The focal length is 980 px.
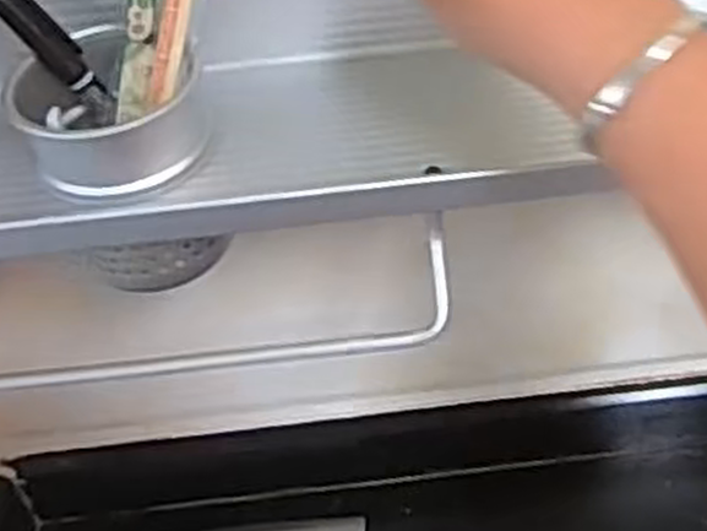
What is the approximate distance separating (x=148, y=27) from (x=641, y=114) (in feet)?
0.70

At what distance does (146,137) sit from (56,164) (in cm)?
3.6

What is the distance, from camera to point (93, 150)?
1.340 ft

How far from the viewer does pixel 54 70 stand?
1.363 feet

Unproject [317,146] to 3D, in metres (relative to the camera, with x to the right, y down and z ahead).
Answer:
(-0.014, -0.054, 0.435)

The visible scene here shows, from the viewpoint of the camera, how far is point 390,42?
0.44 metres

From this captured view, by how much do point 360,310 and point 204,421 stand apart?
12.7cm

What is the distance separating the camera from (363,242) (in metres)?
0.63

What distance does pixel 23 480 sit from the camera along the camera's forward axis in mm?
695

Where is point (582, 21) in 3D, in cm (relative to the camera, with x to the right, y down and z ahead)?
(7.1, -7.6, 29.1)

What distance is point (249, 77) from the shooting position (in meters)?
0.43

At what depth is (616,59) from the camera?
0.956 ft

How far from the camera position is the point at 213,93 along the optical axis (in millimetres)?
423

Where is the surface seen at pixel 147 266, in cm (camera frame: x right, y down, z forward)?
(-8.5, -0.1, 43.7)

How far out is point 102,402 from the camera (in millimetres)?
653
